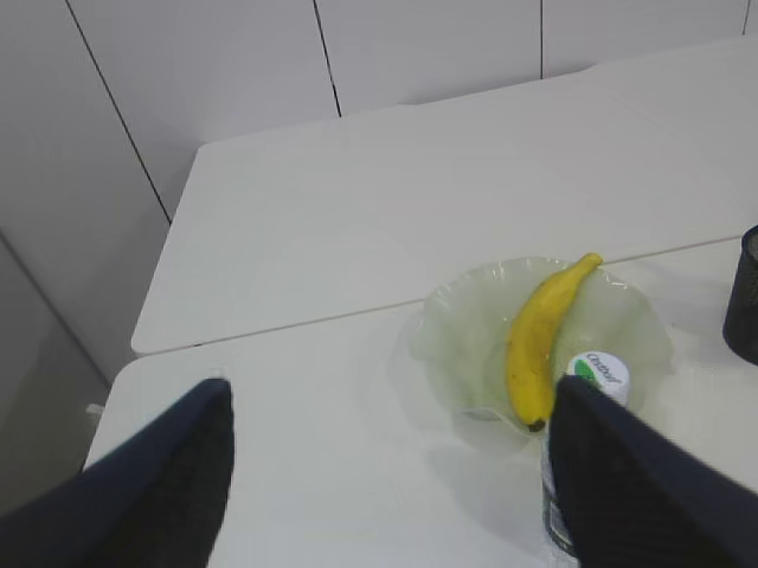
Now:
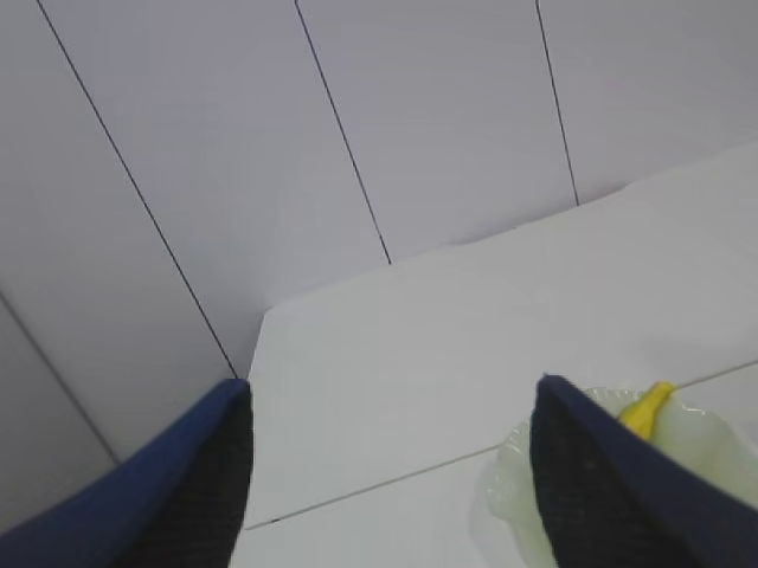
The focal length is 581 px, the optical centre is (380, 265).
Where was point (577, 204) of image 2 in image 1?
[540, 76]
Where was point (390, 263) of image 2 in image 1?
[340, 115]
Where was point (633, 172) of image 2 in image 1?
[601, 52]
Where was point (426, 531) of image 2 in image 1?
[346, 368]
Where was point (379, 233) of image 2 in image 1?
[332, 79]
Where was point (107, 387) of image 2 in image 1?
[20, 204]
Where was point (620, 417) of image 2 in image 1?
[546, 282]
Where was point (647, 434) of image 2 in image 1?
[569, 300]
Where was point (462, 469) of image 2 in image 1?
[387, 316]
